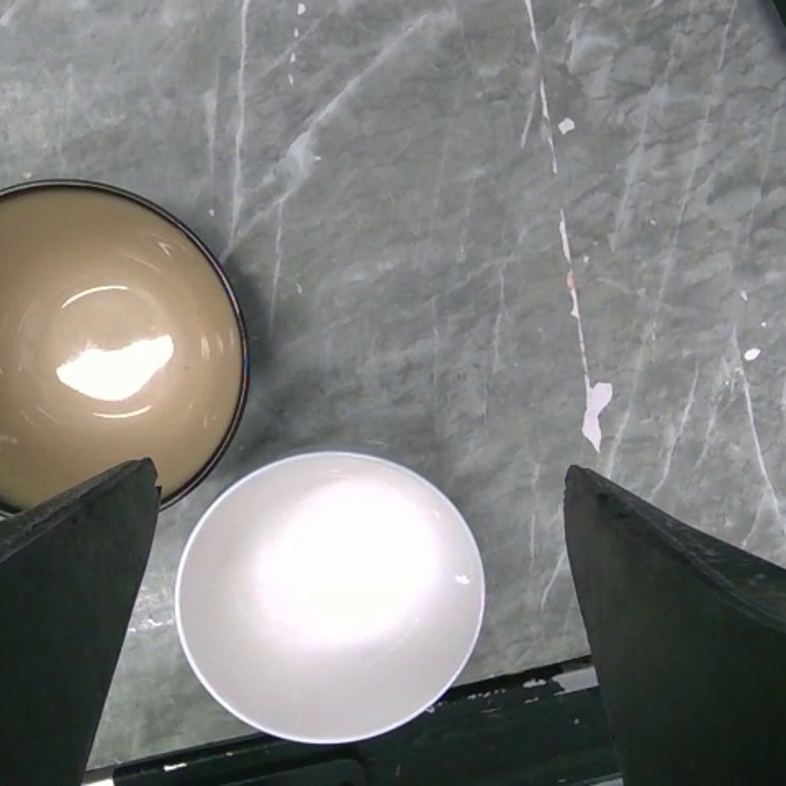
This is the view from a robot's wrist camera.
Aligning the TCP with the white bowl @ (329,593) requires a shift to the left.
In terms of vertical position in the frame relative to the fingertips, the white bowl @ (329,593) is further down.
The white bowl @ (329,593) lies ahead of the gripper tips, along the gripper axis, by 0.052 meters.
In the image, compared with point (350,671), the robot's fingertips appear higher.
